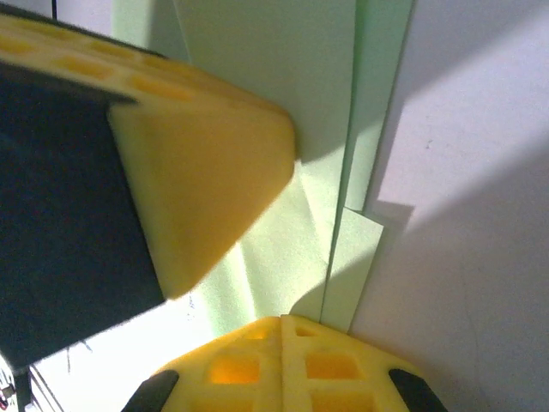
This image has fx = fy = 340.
Please report the distance between the lens and pixel (125, 46). I need it in centimeters. Answer in a sentence. Pixel (125, 46) sits about 7.7 cm away.
Please report the distance between the lens and pixel (250, 223). I need it in centimeters. Answer in a sentence. Pixel (250, 223) sits about 6.9 cm away.
Please report the distance between the lens and pixel (36, 342). I need it in centimeters. Answer in a sentence. Pixel (36, 342) sits about 5.7 cm away.
